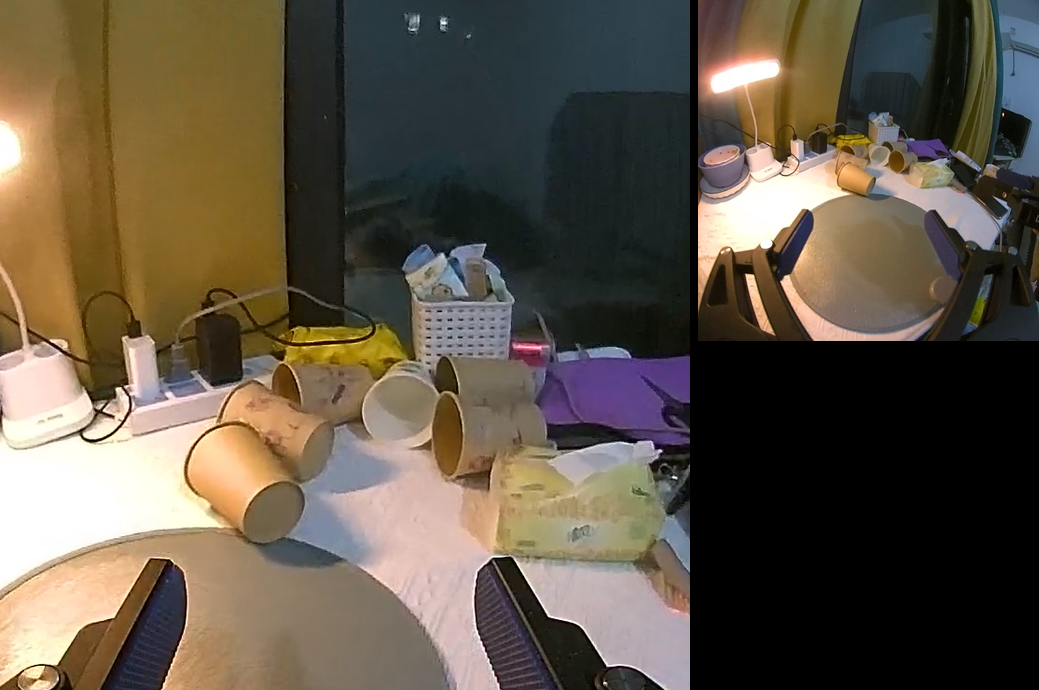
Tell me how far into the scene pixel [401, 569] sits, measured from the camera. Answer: 36.4 centimetres
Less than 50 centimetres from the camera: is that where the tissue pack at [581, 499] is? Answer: Yes
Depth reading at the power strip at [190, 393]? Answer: 57.5 centimetres
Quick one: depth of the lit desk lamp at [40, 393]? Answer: 54.6 centimetres
